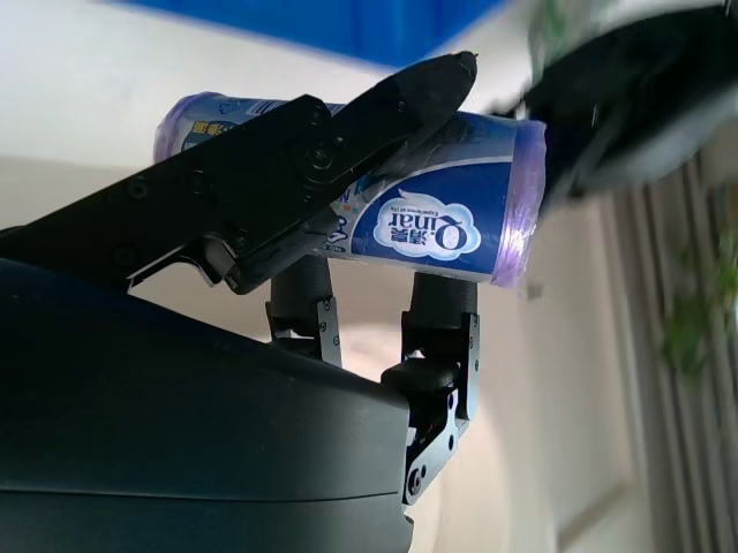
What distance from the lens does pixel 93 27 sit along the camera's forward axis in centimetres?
28.2

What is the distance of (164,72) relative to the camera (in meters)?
0.339

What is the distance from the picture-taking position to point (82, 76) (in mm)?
327

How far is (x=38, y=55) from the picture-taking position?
0.299m

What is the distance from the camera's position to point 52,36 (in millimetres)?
284

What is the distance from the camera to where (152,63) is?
1.074ft

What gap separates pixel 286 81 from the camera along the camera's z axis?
1.240 feet

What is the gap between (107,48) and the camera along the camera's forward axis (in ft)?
0.997

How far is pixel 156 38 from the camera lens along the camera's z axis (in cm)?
30.0

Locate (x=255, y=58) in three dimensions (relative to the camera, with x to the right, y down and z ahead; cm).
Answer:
(-9.3, -16.6, 34.1)
